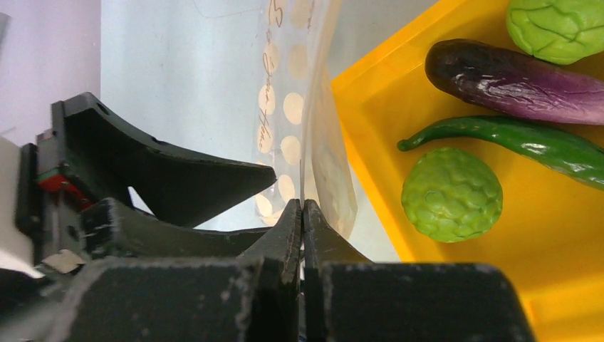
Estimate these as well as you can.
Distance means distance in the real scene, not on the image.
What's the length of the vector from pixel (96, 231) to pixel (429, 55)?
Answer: About 0.251m
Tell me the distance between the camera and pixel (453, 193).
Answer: About 0.212m
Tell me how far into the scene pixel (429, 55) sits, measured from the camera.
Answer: About 0.245m
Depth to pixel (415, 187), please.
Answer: About 0.229m
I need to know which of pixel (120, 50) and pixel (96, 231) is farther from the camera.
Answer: Pixel (120, 50)
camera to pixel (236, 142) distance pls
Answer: About 0.397m
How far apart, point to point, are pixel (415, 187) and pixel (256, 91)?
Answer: About 0.229m
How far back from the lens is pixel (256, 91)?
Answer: About 0.373m
